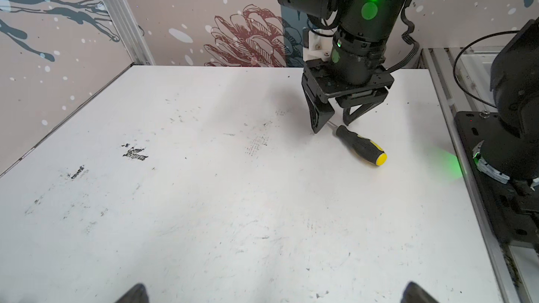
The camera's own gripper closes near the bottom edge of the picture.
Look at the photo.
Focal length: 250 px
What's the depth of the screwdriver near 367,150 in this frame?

338 mm

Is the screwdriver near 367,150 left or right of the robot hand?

right

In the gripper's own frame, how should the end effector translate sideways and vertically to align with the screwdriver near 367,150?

right by 129 mm; down by 64 mm

